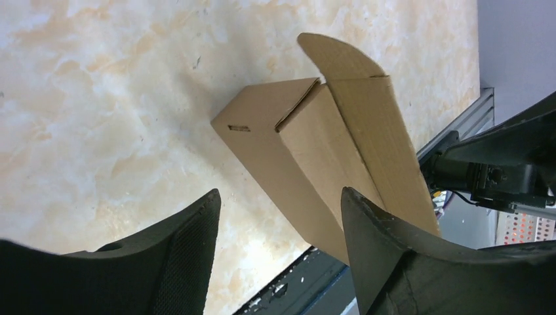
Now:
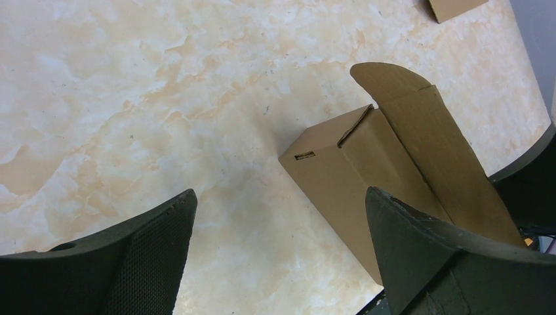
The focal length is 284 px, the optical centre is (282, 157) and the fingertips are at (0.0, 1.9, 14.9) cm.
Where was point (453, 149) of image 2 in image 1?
[395, 142]
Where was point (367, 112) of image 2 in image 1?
[312, 88]
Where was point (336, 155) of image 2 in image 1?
[272, 137]
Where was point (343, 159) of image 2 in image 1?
[281, 144]
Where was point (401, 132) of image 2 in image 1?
[346, 112]
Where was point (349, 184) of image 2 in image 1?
[286, 166]
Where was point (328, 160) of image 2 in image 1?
[264, 140]
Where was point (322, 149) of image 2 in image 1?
[259, 128]
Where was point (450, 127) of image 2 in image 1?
[395, 121]
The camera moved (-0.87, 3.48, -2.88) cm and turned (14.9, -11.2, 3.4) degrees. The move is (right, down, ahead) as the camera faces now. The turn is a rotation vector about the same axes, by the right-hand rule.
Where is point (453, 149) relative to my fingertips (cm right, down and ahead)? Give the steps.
Match in image 1: (395, 142)
Lens distortion: small
Corrected for the turn = (395, 142) rotated by (-14.9, 11.2, -3.4) degrees = (470, 210)
Shift in y = 210 − 149 = 61 px
Pixels from centre = 210 − 157 = 53 px
Depth = (focal length × move down − pixels from centre × move ahead) ÷ shift = (284 × 3.48 − 53 × (-2.88)) ÷ 61 = (988.32 − (-152.64)) ÷ 61 = 1140.96 ÷ 61 = 18.7 cm
Right of the camera ≈ 11.4 cm
Down from the camera ≈ -0.6 cm
From the fingertips = (right, down, depth) − fingertips = (11.4, -0.6, 18.7) − (0.0, 1.9, 14.9) = (11.4, -2.5, 3.8) cm
Between the fingers? no
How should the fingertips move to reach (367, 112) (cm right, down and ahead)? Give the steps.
Match in image 1: (312, 88)
Lens distortion: small
Corrected for the turn = (312, 88) rotated by (-14.9, 11.2, -3.4) degrees = (366, 159)
Shift in y = 159 − 112 = 47 px
Pixels from centre = 159 − 157 = 2 px
Depth = (focal length × move down − pixels from centre × move ahead) ÷ shift = (284 × 3.48 − 2 × (-2.88)) ÷ 47 = (988.32 − (-5.76)) ÷ 47 = 994.08 ÷ 47 = 21.2 cm
Right of the camera = (x − centre x) × depth ÷ focal length = (367 − 282) × 21.2 ÷ 284 = 6.3 cm
Down from the camera = (y − centre y) × depth ÷ focal length = (112 − 157) × 21.2 ÷ 284 = -3.4 cm
From the fingertips = (right, down, depth) − fingertips = (6.3, -3.4, 21.2) − (0.0, 1.9, 14.9) = (6.3, -5.3, 6.3) cm
Between the fingers? no
